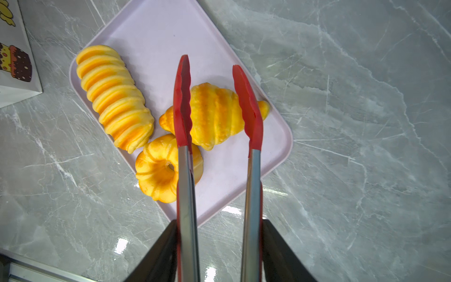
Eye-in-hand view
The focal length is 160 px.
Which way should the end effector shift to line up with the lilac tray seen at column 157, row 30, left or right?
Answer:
Hmm, left.
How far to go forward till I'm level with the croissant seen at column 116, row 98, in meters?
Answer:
Approx. 0.15m.
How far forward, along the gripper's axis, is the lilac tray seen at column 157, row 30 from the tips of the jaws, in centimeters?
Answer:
Still 22cm.
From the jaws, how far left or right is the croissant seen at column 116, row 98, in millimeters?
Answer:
140mm to the left.
